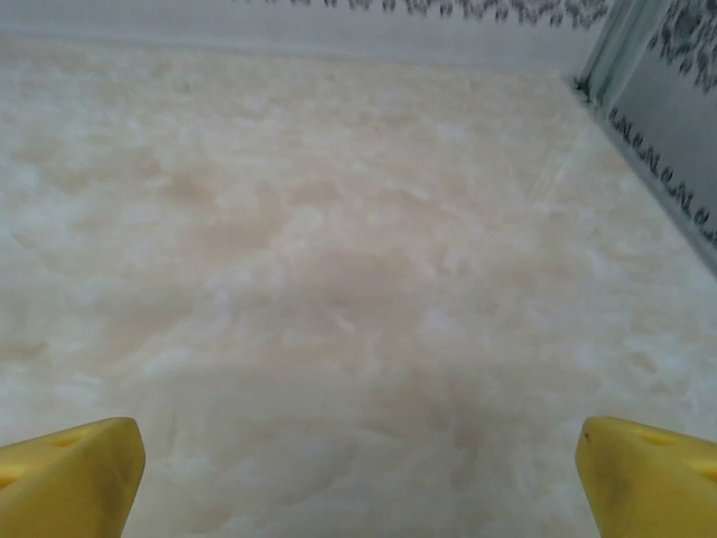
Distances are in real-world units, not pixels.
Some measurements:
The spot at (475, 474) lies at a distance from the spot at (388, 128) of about 27cm.
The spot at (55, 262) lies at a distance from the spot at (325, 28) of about 36cm.
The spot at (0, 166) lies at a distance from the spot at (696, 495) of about 38cm.
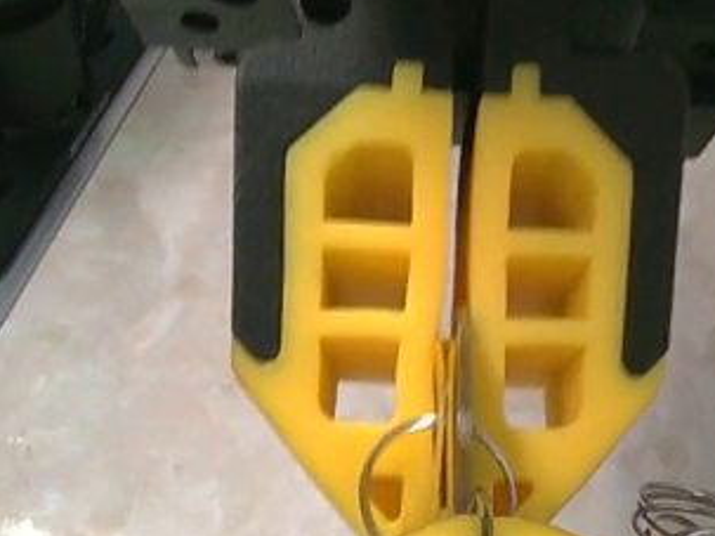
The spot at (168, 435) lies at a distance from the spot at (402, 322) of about 25cm.
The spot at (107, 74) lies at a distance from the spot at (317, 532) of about 25cm.
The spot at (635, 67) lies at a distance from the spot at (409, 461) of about 6cm.
